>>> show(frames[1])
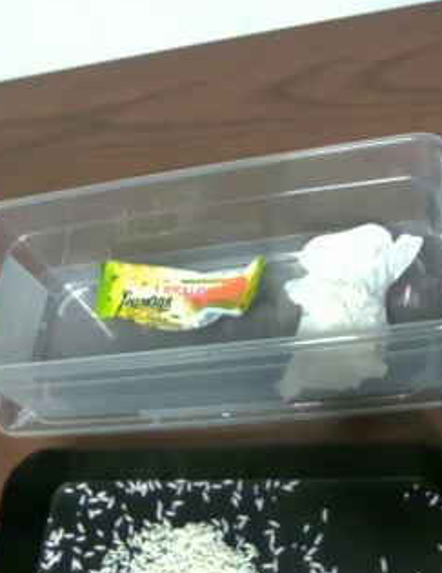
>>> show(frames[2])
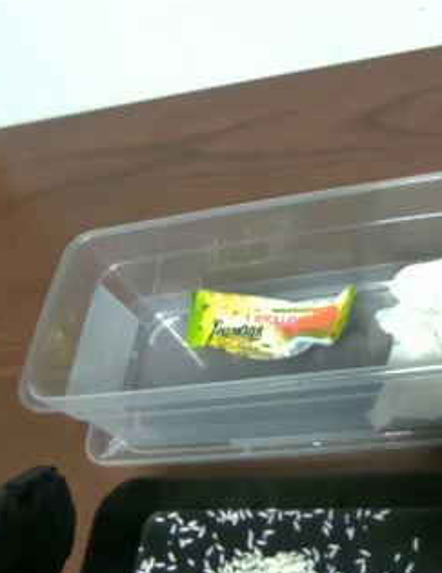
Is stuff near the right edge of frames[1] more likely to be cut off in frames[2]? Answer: yes
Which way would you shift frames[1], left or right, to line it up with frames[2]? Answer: right
